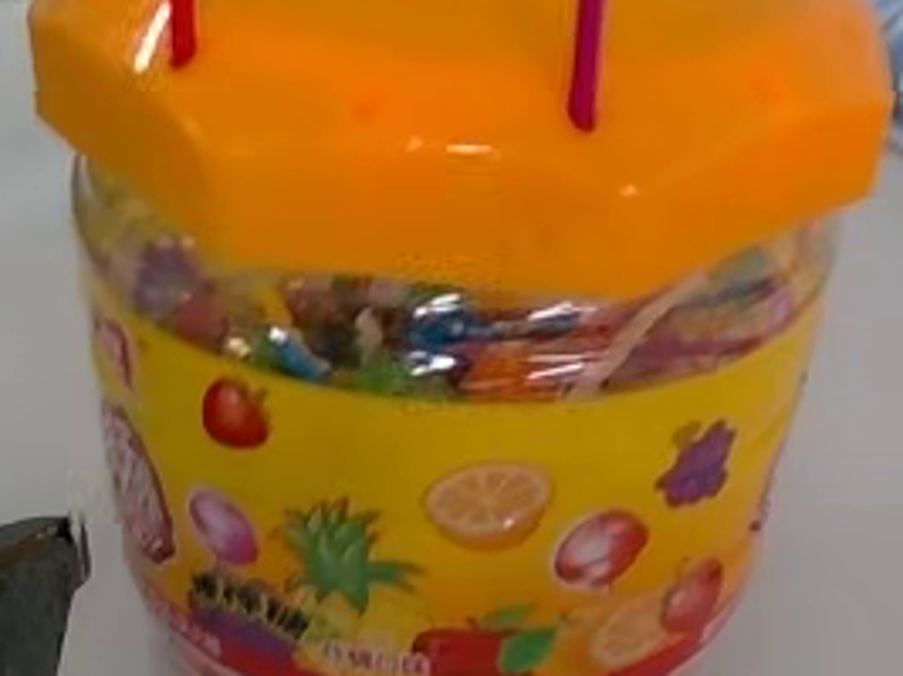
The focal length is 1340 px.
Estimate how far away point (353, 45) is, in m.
0.176
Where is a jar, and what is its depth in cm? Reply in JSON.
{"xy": [421, 434], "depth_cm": 19.6}
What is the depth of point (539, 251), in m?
0.174
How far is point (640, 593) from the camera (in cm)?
22.7
